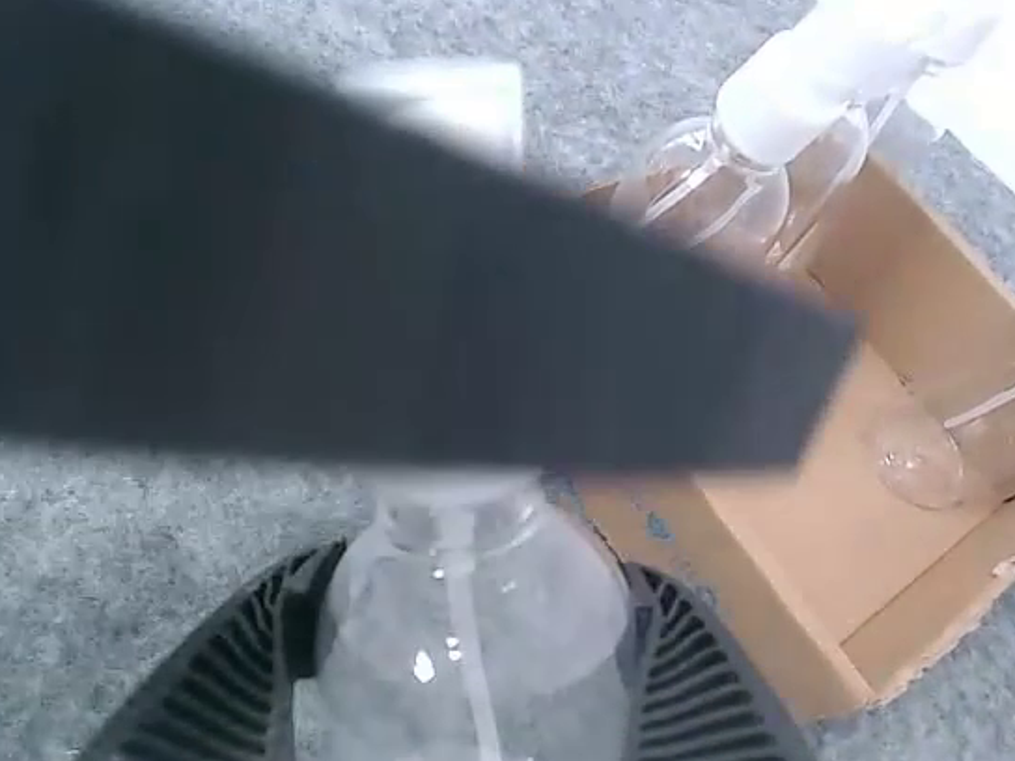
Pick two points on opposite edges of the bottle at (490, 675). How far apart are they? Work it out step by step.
Real size: about 4.1 cm
Edge pixels: (318, 675), (622, 675)
Size in pixels = 622 - 318 = 304 px
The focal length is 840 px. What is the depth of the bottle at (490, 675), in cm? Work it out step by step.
Depth = focal length * real size / size in pixels = 840 * 4.1 / 304 = 11.3 cm
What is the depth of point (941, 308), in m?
0.297
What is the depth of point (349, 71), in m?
0.327
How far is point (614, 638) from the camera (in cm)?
11.5
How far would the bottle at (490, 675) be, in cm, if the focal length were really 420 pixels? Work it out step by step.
Depth = focal length * real size / size in pixels = 420 * 4.1 / 304 = 5.7 cm
